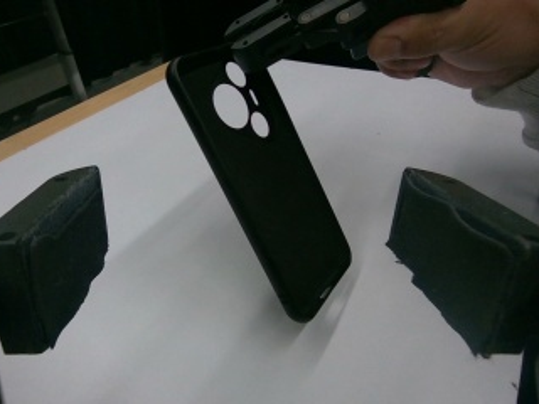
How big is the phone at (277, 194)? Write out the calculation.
Real size ≈ 16.6 cm
Opposite edges: (204, 52), (329, 293)
Apparent size = √((329 - 204)² + (293 - 52)²) = 271 px
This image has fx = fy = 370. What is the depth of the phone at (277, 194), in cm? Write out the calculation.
Depth = focal length · real size / apparent size = 370 · 16.6 / 271 = 22.7 cm
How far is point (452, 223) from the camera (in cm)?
8.0
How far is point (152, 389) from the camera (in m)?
0.210
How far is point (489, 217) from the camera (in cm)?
7.3
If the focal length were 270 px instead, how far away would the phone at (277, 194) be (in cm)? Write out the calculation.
Depth = focal length · real size / apparent size = 270 · 16.6 / 271 = 16.5 cm
